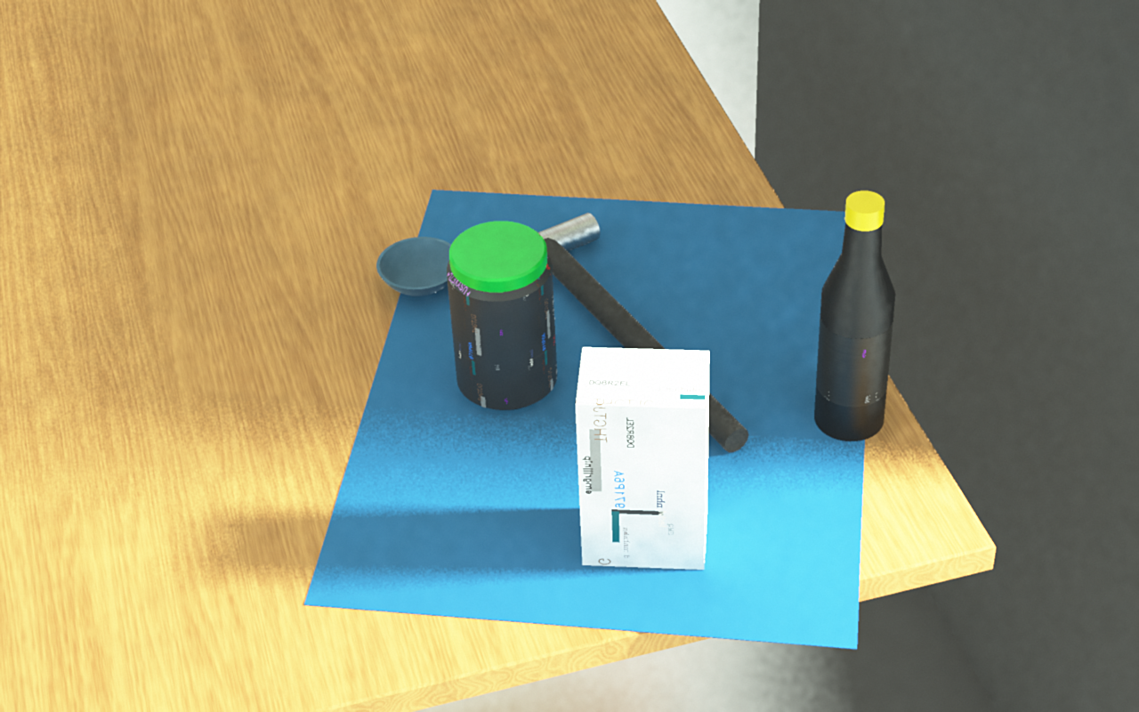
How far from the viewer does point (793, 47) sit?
2.784 m

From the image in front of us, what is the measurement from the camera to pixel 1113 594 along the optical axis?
84.80 inches

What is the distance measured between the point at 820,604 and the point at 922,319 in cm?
98.3

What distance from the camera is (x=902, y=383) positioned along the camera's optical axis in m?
2.642

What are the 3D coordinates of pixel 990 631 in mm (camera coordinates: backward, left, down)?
(-2523, -519, 339)

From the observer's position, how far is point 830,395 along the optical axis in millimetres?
1718

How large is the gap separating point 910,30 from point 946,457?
1.765 feet

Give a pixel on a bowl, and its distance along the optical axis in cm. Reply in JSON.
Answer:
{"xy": [415, 265], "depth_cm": 193.6}

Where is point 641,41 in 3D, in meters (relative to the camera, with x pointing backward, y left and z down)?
(-2.227, -0.078, -0.342)

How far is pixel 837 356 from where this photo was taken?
1.685 meters

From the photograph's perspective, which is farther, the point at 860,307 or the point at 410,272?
the point at 410,272

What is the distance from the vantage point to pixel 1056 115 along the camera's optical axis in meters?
2.048

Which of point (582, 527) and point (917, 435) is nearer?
point (582, 527)

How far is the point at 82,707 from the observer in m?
1.553

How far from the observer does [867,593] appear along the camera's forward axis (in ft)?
5.375

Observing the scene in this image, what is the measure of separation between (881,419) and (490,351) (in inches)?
13.27

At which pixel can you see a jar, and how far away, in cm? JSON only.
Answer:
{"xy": [502, 315], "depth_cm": 170.8}

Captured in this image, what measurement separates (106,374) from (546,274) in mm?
424
